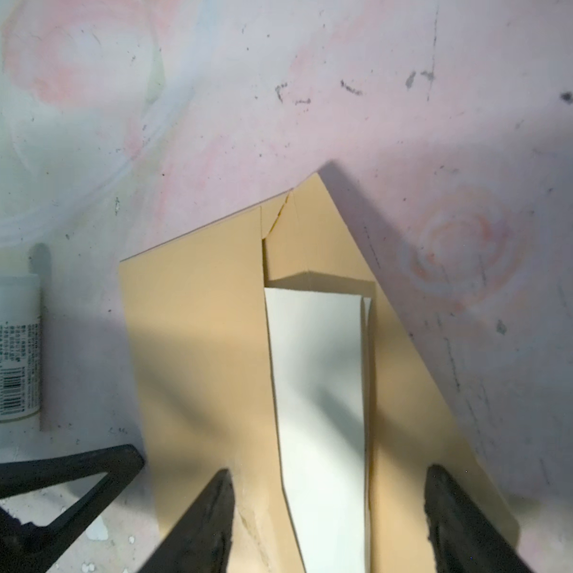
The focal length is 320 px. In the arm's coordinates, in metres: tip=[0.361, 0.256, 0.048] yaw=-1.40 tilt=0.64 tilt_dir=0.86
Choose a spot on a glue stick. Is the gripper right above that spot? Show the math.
Glue stick: pixel (10, 347)
Where the gripper would land: (351, 450)
Offset right in the picture ~ -0.205 m
Offset up in the picture ~ 0.026 m
Picture right, in the arm's axes = (cos(yaw), sin(yaw)) = (cos(-1.40), sin(-1.40)) = (0.170, -0.985)
Picture up, in the arm's axes = (-sin(yaw), cos(yaw)) = (0.985, 0.170)
Move = offset right * picture right + offset up * picture up = -0.205 * (0.170, -0.985) + 0.026 * (0.985, 0.170) = (-0.009, 0.206) m
Goal = tip + move = (0.361, 0.256) + (-0.009, 0.206) = (0.352, 0.462) m
Length of the move = sqrt((-0.009)**2 + 0.206**2) = 0.206 m
Lined up (within 0.02 m)? 0.206 >= 0.02, so no
